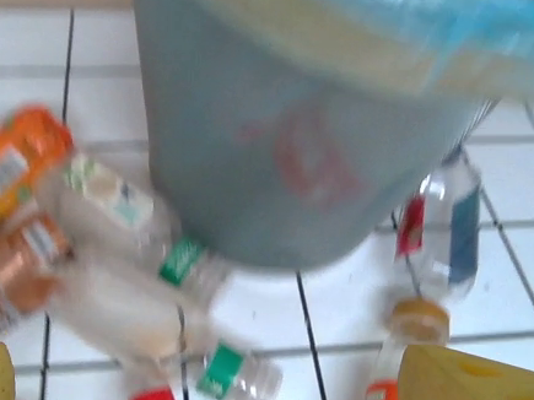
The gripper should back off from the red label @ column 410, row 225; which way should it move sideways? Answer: left
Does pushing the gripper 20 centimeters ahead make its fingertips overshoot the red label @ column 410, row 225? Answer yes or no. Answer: no
